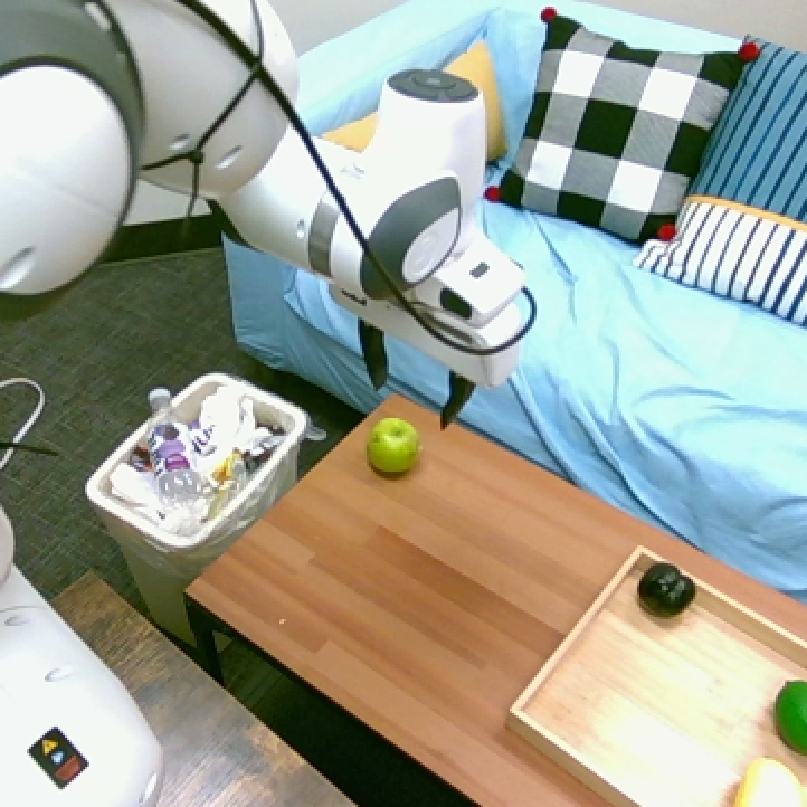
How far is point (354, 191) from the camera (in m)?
0.631
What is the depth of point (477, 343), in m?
0.776
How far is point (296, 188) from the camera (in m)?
0.651
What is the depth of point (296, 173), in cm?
65.4
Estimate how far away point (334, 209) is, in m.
0.635
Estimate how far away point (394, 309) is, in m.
0.832
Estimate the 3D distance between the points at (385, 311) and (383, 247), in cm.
21.6
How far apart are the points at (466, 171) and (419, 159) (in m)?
0.058
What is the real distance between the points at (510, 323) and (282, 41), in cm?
38.4
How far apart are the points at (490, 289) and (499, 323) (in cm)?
3.3
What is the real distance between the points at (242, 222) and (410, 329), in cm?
21.5
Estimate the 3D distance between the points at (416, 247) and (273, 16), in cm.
23.9
